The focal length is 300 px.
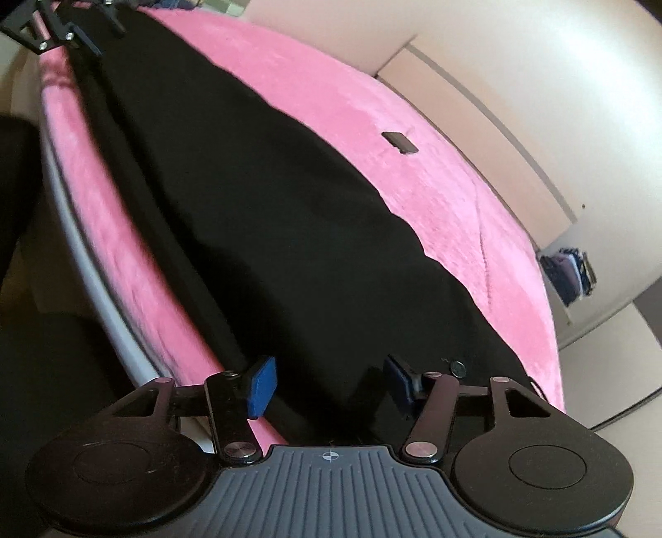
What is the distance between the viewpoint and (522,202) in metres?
1.242

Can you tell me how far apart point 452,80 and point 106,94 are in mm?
1522

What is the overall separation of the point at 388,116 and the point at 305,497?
37.39 inches

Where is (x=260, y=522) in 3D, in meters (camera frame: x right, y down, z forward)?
(-0.010, 0.039, 0.038)

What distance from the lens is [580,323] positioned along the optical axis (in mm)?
1268

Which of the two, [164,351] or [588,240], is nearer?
[164,351]

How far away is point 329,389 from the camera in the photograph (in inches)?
6.18

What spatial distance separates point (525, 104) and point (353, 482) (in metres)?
1.638

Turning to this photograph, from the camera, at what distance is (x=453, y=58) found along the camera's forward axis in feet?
3.693

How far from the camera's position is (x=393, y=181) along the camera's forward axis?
49.9cm

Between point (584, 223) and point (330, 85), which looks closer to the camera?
point (330, 85)

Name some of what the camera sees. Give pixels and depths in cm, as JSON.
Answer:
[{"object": "pink bed", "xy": [413, 174], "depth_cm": 59.8}]

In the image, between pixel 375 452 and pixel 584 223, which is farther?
pixel 584 223

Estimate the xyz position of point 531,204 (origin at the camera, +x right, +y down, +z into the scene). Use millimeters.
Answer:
(1004, -381, 1221)

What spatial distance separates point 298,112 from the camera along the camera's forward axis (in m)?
0.449

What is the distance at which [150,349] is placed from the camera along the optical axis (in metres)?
0.137

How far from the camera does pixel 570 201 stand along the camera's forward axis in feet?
3.653

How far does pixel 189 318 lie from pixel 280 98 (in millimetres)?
446
